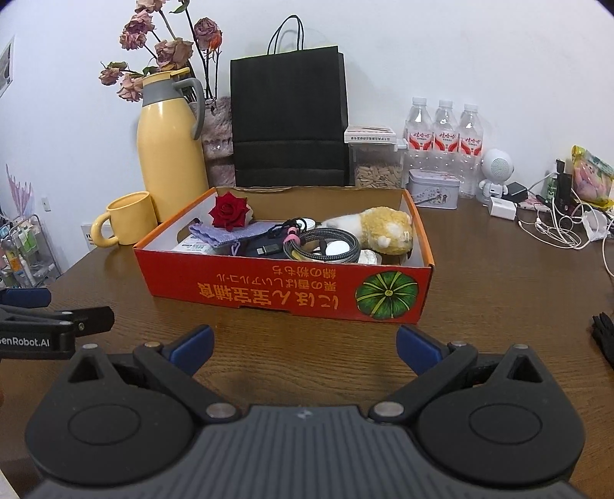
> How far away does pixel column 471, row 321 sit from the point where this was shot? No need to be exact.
27 cm
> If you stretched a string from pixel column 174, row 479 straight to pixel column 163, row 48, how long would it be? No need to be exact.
66 cm
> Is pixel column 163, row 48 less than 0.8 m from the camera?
Yes
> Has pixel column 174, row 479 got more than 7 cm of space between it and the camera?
No
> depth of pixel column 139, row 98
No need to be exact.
50 cm
